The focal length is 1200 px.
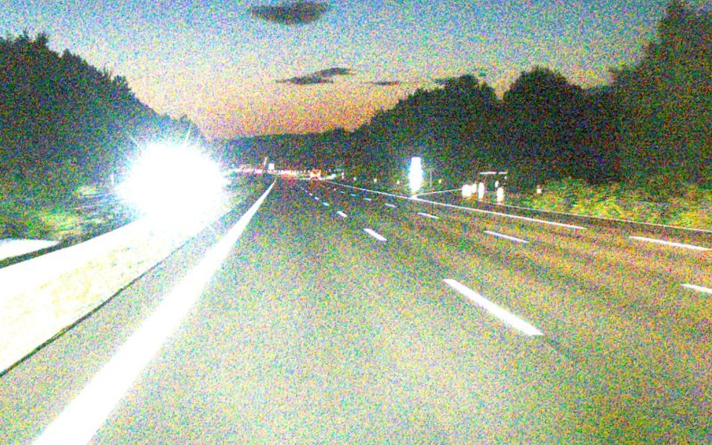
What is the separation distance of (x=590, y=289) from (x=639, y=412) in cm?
956

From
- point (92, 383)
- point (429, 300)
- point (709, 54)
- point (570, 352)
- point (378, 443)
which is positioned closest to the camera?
point (378, 443)

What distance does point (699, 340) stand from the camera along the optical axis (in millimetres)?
12361

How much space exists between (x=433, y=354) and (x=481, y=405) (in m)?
2.56

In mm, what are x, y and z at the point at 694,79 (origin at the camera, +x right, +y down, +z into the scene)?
(16369, -6604, 58290)

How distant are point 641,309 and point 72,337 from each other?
731 cm

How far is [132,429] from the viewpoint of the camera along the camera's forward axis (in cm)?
738

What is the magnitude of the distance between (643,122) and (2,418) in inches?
2248

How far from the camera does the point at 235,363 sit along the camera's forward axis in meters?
10.2

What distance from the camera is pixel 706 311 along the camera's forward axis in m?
15.0

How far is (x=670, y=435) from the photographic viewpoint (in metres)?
7.61

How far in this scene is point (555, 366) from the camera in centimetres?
1026

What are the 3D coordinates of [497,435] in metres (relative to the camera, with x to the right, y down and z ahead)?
(0.87, 1.26, 7.49)

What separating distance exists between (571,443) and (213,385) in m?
3.01

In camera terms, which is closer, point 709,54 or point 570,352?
point 570,352

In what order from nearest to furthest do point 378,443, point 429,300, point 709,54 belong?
point 378,443
point 429,300
point 709,54

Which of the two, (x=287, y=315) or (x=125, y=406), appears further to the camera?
(x=287, y=315)

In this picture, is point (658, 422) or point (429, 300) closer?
point (658, 422)

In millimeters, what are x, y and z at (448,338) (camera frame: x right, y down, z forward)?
(905, 1089, 11858)

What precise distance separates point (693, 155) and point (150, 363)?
49907 mm

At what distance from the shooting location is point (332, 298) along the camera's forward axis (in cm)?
1597

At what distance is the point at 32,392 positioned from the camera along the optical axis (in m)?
8.65

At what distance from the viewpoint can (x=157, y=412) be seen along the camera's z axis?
26.1 feet
